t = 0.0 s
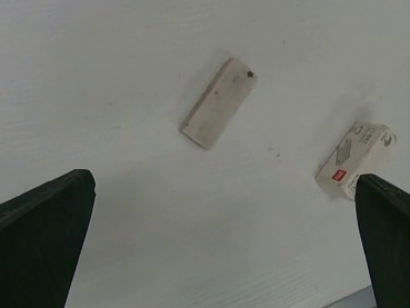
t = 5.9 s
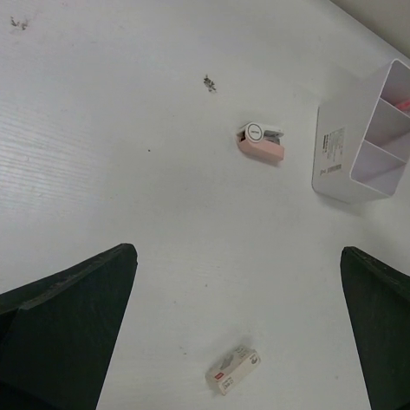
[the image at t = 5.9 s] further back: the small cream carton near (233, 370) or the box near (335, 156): the box
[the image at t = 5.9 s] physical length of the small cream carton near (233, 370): 6.1 cm
